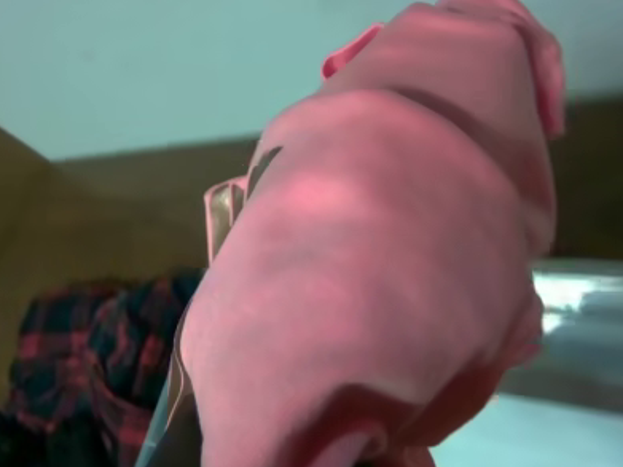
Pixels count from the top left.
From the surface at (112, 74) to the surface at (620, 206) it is 511 millimetres.
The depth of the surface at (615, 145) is 396 millimetres.
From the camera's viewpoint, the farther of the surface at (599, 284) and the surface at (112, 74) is the surface at (112, 74).
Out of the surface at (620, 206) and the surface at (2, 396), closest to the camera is the surface at (620, 206).
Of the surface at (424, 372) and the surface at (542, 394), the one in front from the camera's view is the surface at (424, 372).
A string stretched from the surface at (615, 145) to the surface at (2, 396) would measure 710 millimetres.
